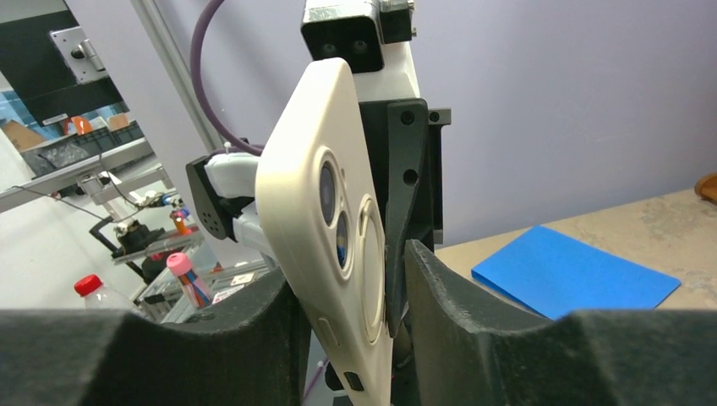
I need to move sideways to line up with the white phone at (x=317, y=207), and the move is 0.9 centimetres left.
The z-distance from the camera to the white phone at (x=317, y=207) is 8.3 centimetres.
